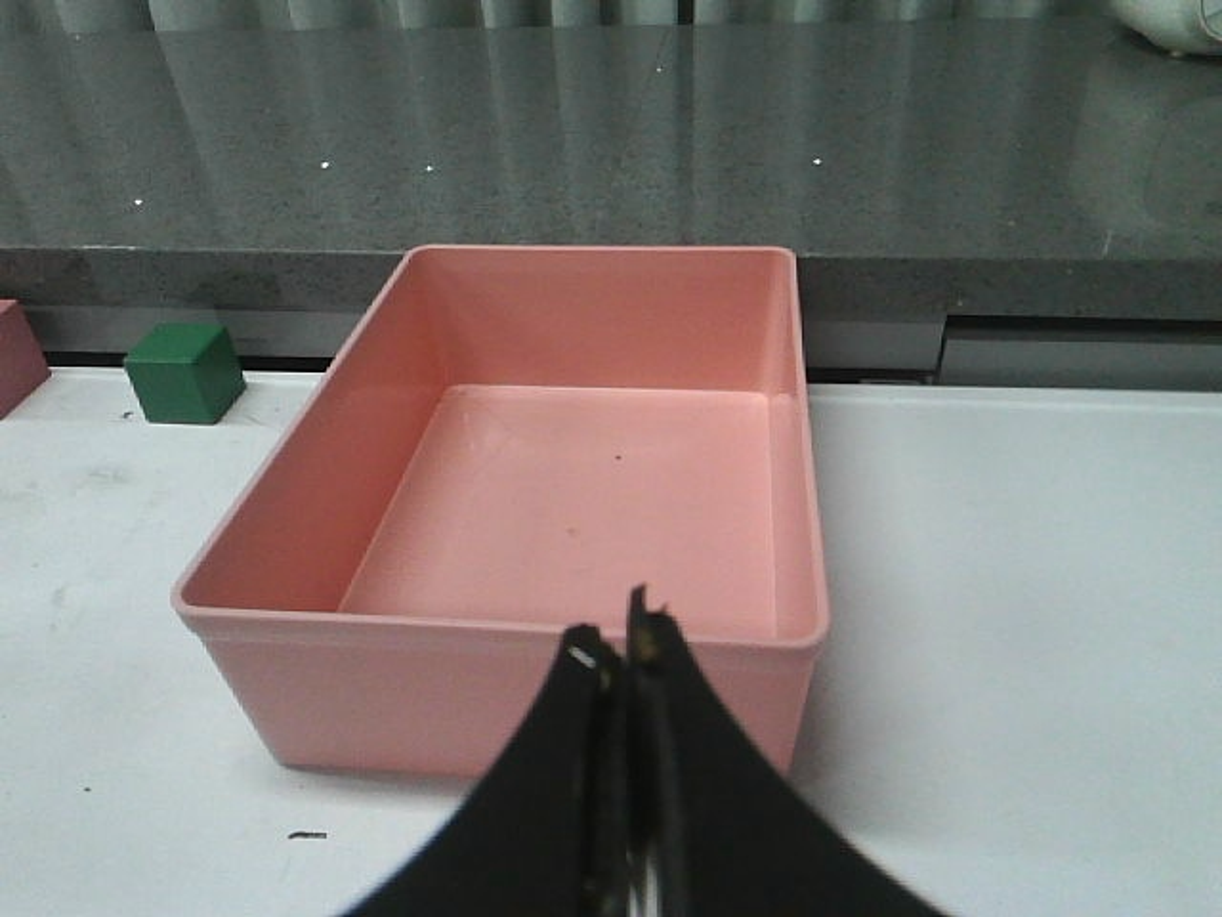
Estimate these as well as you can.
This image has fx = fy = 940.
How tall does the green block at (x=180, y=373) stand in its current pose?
4.9 centimetres
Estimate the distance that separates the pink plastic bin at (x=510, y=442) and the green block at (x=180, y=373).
21.9 centimetres
